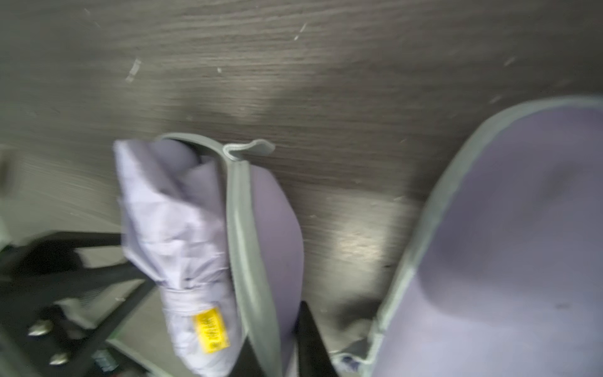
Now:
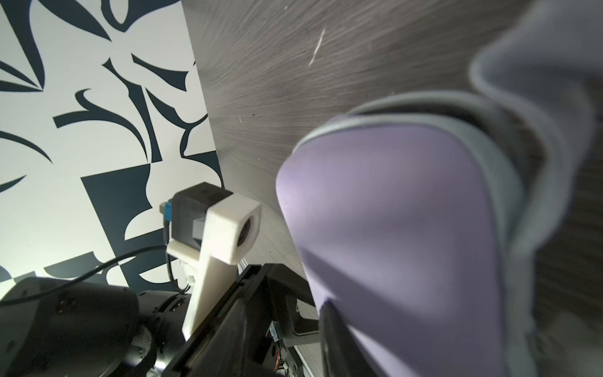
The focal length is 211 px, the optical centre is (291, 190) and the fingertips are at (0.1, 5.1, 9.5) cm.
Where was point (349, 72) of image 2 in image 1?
[162, 97]
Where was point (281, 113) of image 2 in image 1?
[101, 115]
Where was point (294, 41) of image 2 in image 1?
[109, 56]
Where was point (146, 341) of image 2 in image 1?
out of view
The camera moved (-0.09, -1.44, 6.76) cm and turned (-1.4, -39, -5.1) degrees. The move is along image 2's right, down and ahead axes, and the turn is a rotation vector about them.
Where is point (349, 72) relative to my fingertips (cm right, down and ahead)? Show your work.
In image 1: (162, 97)
Lens distortion: small
Without the rotation = (162, 97) rotated by (1.4, 39, 5.1) degrees = (326, 100)
Shift in y = 100 − 72 = 28 px
Pixels from centre = 100 − 190 = -90 px
Depth = (focal length × move down − pixels from centre × move ahead) / shift = (211 × (-1.44) − (-90) × 6.76) / 28 = (-303.84 − (-608.4)) / 28 = 304.56 / 28 = 10.9 cm
Right of the camera ≈ 3.0 cm
Down from the camera ≈ -5.7 cm
From the fingertips = (right, down, depth) − fingertips = (3.0, -5.7, 10.9) − (0.1, 5.1, 9.5) = (2.9, -10.8, 1.4) cm
Between the fingers? no
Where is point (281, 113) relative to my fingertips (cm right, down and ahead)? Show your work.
In image 1: (101, 115)
Lens distortion: small
Without the rotation = (101, 115) rotated by (1.4, 39, 5.1) degrees = (285, 122)
Shift in y = 122 − 113 = 9 px, too small to triangulate
Estimated depth ≈ 18.6 cm
Right of the camera ≈ -0.8 cm
Down from the camera ≈ -6.3 cm
From the fingertips = (right, down, depth) − fingertips = (-0.8, -6.3, 18.6) − (0.1, 5.1, 9.5) = (-0.9, -11.4, 9.1) cm
Between the fingers? no
